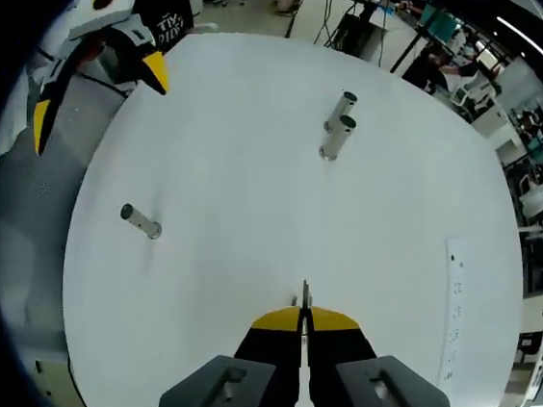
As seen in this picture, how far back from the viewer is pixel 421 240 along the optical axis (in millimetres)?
232

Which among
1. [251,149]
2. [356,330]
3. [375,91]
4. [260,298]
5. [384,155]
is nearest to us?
[356,330]

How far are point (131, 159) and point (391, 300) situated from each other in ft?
1.246

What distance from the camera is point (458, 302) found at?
0.658 ft

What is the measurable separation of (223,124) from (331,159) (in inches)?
5.93

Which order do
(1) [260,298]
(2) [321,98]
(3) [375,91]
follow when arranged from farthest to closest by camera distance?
(3) [375,91] > (2) [321,98] > (1) [260,298]

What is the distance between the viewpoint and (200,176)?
225 mm

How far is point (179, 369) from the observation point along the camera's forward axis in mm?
143

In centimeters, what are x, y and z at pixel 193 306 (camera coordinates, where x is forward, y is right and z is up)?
(17.4, -8.0, -10.0)

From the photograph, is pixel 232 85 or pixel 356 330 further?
pixel 232 85

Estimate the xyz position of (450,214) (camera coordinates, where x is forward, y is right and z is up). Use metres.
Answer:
(0.259, 0.314, -0.012)

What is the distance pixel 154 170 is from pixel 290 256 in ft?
0.628

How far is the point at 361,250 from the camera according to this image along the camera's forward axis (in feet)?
0.708

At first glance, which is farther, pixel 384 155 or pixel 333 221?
pixel 384 155

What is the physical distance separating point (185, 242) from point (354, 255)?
0.186 meters

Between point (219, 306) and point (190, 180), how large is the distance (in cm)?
14.0

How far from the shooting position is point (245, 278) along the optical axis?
191 mm

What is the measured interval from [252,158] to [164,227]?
130 mm

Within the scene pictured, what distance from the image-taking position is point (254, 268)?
0.196 metres

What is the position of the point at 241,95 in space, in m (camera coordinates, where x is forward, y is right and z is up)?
(0.281, -0.050, 0.166)

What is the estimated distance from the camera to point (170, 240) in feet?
0.640

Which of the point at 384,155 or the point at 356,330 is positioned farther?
the point at 384,155

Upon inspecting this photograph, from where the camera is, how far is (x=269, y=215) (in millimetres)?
218
